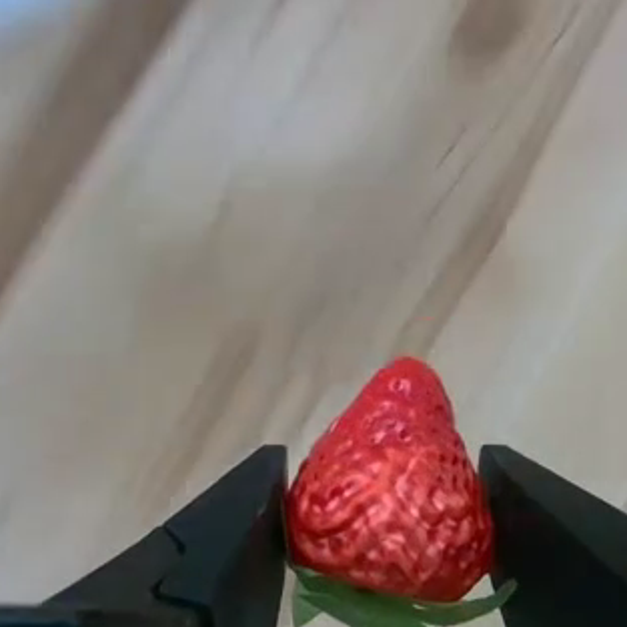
Q1. If I'm looking through this camera, how far away is the red strawberry? Use a full sentence.
A1. The distance from the camera to the red strawberry is 0.087 m.

Q2. How wide is the red strawberry, so I know how far to open the claw? Use a full sentence.
A2. The span of the red strawberry from edge to edge is 0.026 m.

